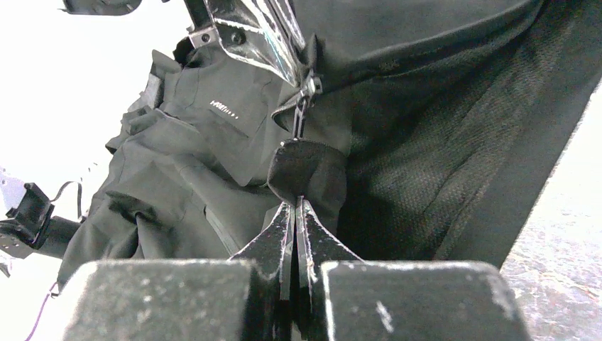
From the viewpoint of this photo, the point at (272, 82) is 37.2 cm away.
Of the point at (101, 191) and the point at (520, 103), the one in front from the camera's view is the point at (520, 103).
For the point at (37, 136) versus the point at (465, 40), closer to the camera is the point at (465, 40).
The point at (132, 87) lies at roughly 74.8 cm from the camera.
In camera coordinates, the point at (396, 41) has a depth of 28.9 cm.
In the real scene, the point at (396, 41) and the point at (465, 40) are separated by 8.2 cm, point to point.
